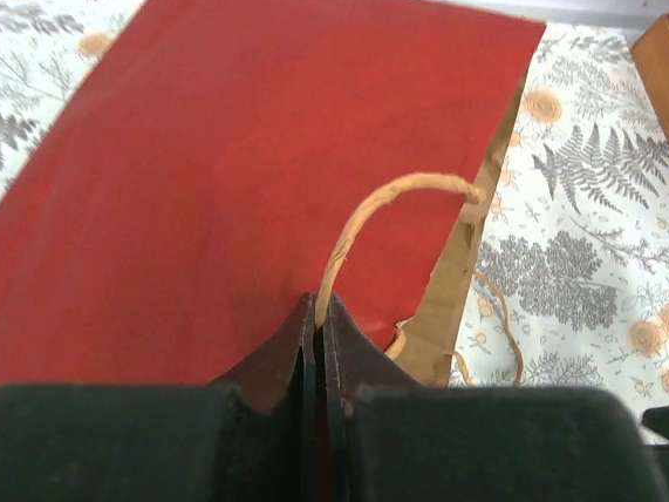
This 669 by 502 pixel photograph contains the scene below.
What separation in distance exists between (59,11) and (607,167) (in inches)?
21.98

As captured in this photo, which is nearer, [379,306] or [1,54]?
[379,306]

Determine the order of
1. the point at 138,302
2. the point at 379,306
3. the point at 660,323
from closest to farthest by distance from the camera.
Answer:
the point at 379,306
the point at 138,302
the point at 660,323

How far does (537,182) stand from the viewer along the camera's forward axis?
42.8 centimetres

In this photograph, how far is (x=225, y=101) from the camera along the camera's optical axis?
9.84 inches

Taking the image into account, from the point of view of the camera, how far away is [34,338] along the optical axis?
0.219 metres

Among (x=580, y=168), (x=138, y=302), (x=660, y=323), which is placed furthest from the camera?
(x=580, y=168)

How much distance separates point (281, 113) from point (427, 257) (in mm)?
111

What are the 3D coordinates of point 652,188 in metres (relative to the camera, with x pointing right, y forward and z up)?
(0.309, 0.440, 0.061)

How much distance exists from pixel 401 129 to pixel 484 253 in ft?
0.671

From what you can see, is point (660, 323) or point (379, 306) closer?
point (379, 306)

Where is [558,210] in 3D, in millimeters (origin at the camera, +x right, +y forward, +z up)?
(207, 421, 37)

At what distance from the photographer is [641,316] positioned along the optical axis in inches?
15.52

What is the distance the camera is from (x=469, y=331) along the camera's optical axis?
1.224 ft

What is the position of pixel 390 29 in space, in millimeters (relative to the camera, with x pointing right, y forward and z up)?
(32, 259, 127)

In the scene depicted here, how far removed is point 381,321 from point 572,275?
11.28 inches

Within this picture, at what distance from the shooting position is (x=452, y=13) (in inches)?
10.24

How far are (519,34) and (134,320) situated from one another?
0.818 ft

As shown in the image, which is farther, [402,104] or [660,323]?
[660,323]

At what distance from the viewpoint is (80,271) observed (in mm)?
227

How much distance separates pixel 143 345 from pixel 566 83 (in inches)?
18.79

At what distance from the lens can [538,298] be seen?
15.32 inches

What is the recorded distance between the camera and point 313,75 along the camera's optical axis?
24.9 cm
